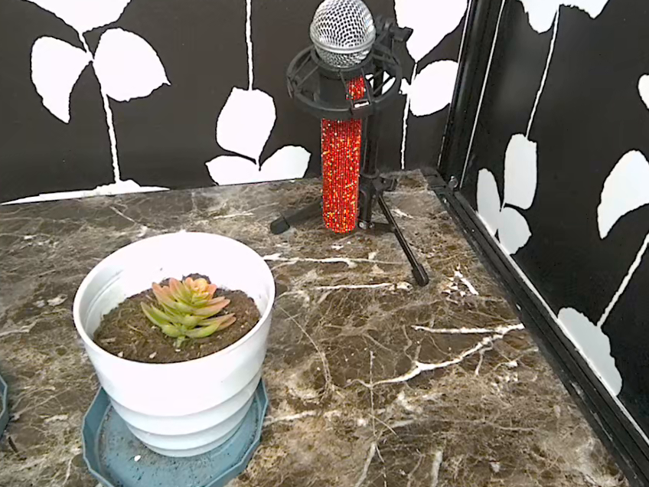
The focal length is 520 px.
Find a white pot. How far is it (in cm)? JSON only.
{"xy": [182, 405], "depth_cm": 33.1}
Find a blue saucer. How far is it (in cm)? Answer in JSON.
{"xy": [147, 478], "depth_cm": 37.5}
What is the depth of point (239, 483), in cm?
38.2
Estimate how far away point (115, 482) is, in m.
0.37
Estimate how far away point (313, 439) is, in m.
0.41
